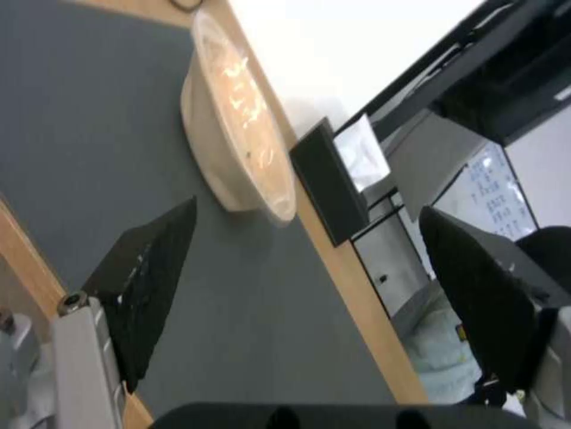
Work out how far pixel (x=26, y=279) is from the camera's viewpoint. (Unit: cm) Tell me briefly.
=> Along the camera's viewing axis, pixel (x=26, y=279) is 17.3 centimeters out.
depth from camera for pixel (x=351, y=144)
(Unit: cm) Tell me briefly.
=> The camera is separated from pixel (x=351, y=144) by 67.6 centimeters.
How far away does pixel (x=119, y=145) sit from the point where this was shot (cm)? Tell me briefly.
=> The camera is separated from pixel (x=119, y=145) by 25.0 centimeters.
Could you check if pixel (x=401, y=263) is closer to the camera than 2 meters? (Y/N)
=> N
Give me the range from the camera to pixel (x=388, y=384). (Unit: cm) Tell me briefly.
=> From the lens, pixel (x=388, y=384) is about 62.1 centimeters away.
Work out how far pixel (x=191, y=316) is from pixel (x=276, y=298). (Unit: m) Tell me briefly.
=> The real-world distance between pixel (x=191, y=316) and pixel (x=276, y=298) is approximately 0.144 meters.
